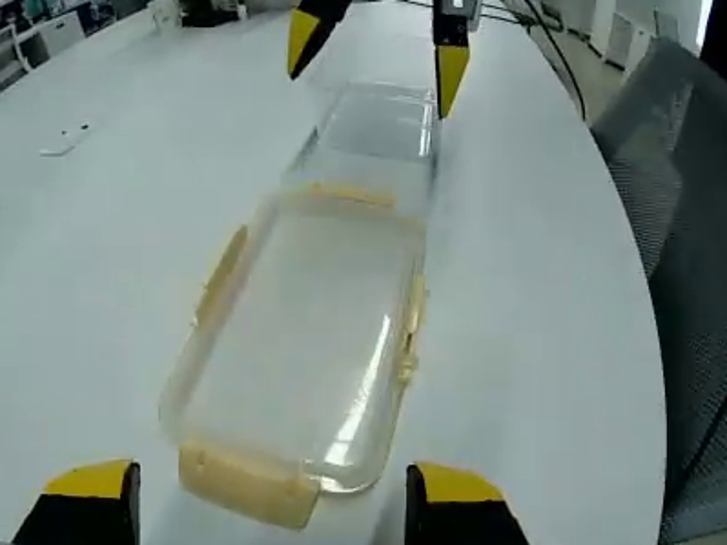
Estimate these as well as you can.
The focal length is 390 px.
Query: How much distance lies between the point at x=237, y=485 and the white table at x=8, y=276, point to point (cm)? Return JSON.
Result: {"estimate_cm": 25.1}
Query: Between the point at x=552, y=150 and the point at x=307, y=356, what's closest to the camera? Return JSON.
Result: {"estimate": "point at x=307, y=356"}
Query: Depth estimate for the white table at x=8, y=276, please. (in cm) Return JSON.
Result: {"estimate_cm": 20.7}
Query: Which is nearer to the camera, would you say: the point at x=237, y=485 or the point at x=265, y=407? Return JSON.
Result: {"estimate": "point at x=237, y=485"}
Query: What's the camera depth reading for the point at x=314, y=352 (cm)? Return JSON.
Result: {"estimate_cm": 19.2}
